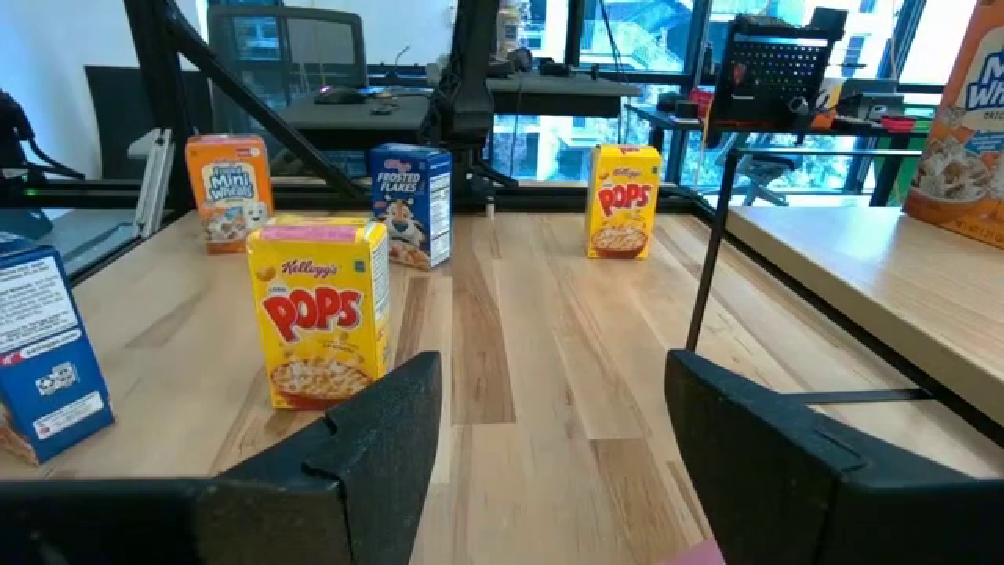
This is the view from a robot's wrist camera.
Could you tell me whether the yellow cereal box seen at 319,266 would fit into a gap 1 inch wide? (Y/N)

N

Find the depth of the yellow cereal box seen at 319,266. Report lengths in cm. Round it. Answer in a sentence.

From the viewpoint of this photo, the yellow cereal box seen at 319,266 is 30 centimetres away.

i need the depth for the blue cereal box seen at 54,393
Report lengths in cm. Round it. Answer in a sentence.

From the viewpoint of this photo, the blue cereal box seen at 54,393 is 29 centimetres away.

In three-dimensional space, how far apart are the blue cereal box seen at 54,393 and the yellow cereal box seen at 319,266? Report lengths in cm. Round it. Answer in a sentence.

The actual distance between the blue cereal box seen at 54,393 and the yellow cereal box seen at 319,266 is close to 16 centimetres.

